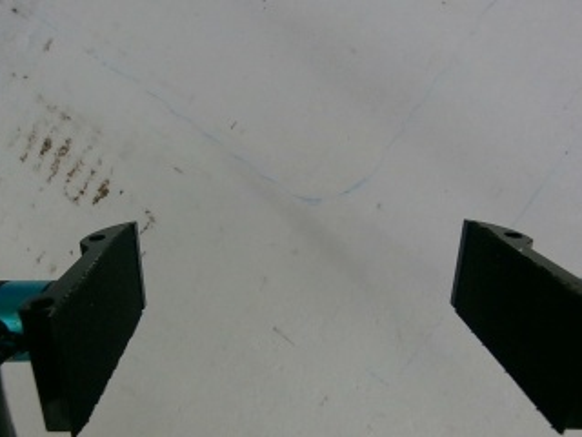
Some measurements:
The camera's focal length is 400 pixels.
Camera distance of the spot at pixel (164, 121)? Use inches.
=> 8.6 inches
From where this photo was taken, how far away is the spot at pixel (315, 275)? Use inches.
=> 8.4 inches
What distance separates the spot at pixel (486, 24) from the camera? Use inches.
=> 8.2 inches
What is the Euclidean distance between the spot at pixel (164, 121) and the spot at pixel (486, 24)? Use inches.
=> 6.9 inches
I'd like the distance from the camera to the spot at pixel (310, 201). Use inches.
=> 8.4 inches
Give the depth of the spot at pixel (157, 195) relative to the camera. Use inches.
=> 8.6 inches
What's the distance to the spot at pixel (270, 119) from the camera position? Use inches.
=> 8.5 inches
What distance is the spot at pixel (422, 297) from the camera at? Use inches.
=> 8.2 inches
